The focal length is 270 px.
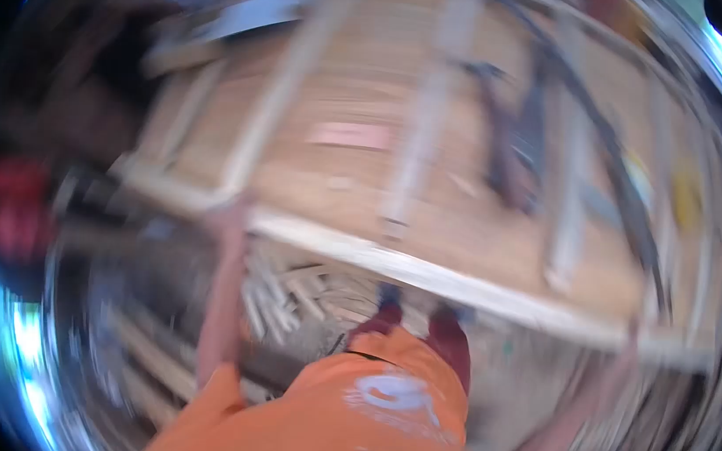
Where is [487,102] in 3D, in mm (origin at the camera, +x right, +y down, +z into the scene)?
(232, -231, 427)

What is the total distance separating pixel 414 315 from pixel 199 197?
131.0cm

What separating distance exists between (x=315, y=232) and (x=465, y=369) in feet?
1.914

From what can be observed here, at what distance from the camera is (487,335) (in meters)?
1.276

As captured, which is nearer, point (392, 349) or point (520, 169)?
point (520, 169)

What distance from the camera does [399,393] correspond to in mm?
331

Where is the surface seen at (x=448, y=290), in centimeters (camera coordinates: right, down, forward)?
(12.5, 9.5, 36.8)

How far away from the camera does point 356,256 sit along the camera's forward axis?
1.328 feet

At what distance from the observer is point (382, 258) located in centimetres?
39.6

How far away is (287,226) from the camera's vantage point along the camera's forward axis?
43.4cm

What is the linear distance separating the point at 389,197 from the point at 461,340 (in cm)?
69.7

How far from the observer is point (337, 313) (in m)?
1.499

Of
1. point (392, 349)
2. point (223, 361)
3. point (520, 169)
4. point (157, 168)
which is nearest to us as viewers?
point (223, 361)

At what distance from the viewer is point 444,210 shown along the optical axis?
41.6 centimetres

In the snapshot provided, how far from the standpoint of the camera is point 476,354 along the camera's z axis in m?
1.312

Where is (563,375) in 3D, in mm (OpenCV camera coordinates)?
(1280, 968, 1166)

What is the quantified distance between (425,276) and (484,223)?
0.431 ft

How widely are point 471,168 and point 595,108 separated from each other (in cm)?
31.6

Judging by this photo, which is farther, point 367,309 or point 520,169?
point 367,309

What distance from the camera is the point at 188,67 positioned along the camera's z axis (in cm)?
53.9

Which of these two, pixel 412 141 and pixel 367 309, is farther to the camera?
pixel 367 309

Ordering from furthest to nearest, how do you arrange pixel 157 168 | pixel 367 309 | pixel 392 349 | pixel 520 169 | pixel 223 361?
pixel 367 309
pixel 157 168
pixel 392 349
pixel 520 169
pixel 223 361

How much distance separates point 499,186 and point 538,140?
0.135 meters
